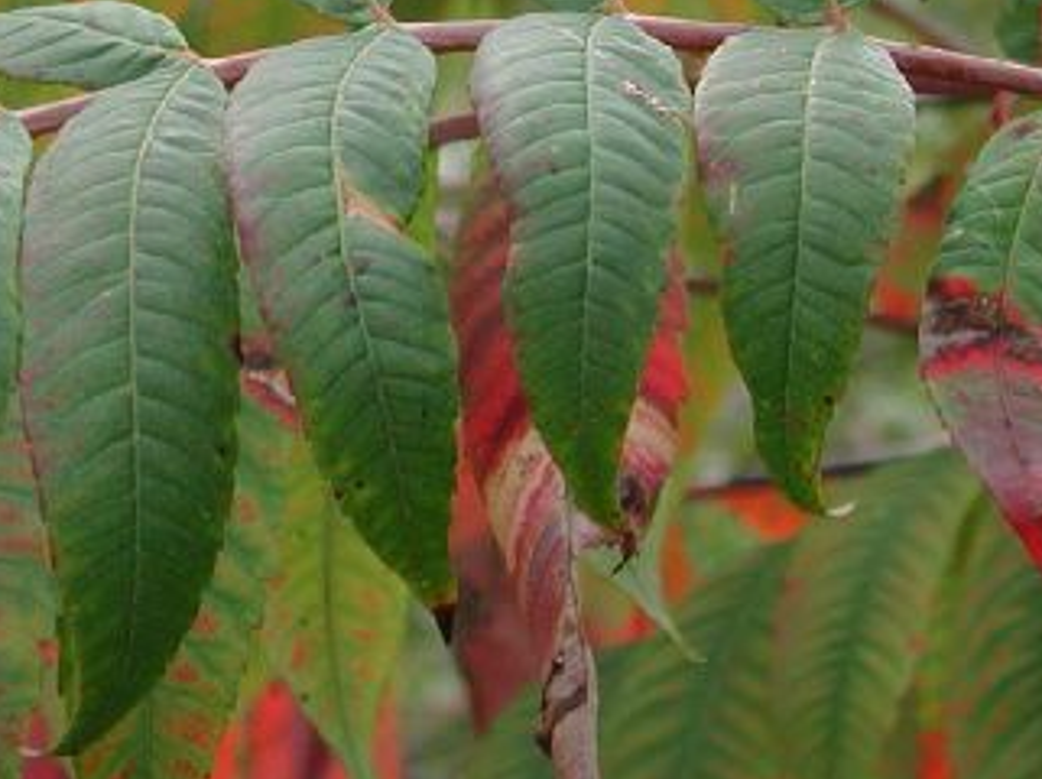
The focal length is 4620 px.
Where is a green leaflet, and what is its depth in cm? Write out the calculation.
Location: (128, 378)
Edge pixels: (108, 728), (141, 79)
Span in the image = √((141 − 108)² + (728 − 79)²) = 650 px
Real span ≈ 7.4 cm
Depth = focal length × real span ÷ span in the image = 4620 × 7.4 ÷ 650 = 52.6 cm
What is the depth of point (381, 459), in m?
0.519
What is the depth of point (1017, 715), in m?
0.764
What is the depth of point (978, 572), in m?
0.767
